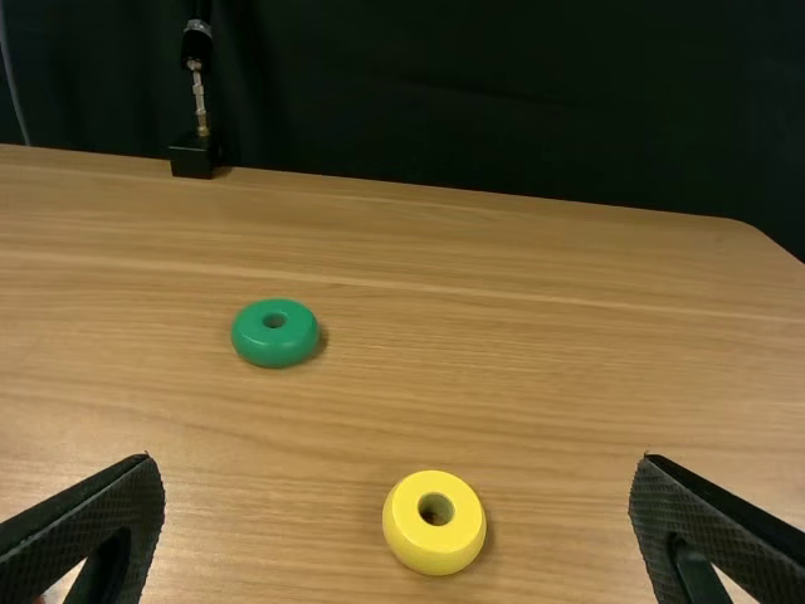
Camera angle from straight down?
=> 55°.
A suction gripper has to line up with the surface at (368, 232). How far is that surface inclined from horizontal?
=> 0°.
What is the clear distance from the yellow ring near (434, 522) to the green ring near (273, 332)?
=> 4 inches.
